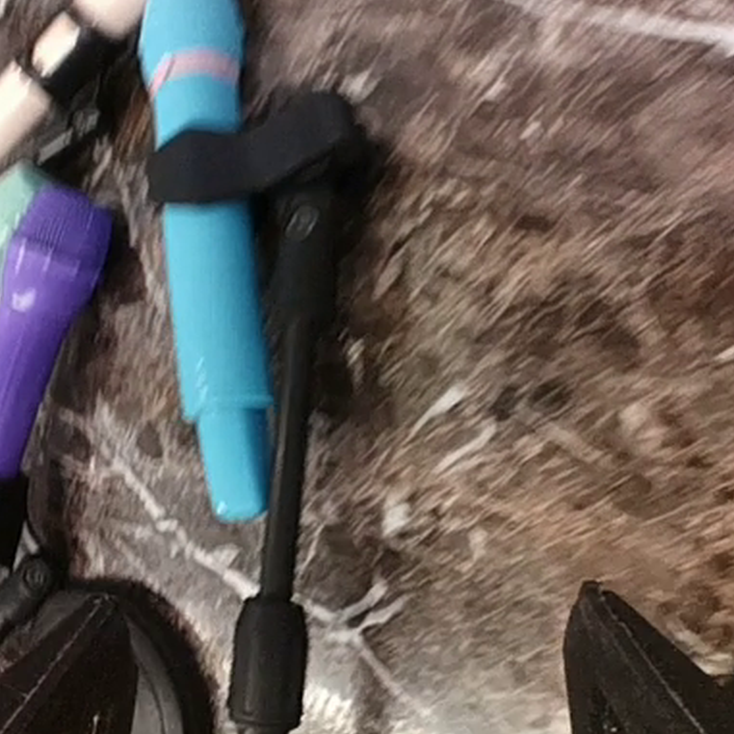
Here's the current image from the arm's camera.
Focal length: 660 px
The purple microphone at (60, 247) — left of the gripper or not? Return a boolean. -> True
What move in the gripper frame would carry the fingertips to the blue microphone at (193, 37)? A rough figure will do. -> The gripper should go 6 cm left, 8 cm up and 21 cm forward.
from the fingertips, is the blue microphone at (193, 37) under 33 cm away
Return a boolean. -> True
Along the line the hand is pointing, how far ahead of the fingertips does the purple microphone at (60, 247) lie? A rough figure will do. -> Around 19 cm forward.
